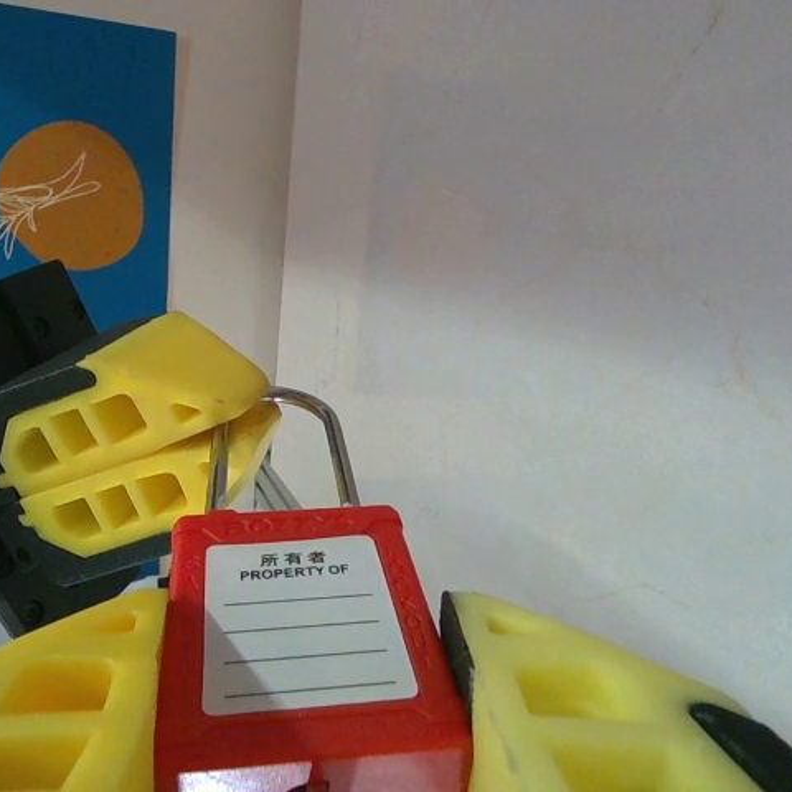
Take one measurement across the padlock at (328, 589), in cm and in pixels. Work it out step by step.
True span ~ 3.5 cm
Edges: (170, 589), (421, 589)
Span in the image = 421 - 170 = 251 px
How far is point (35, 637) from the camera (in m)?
0.076
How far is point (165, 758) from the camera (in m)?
0.069
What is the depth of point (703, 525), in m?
0.223
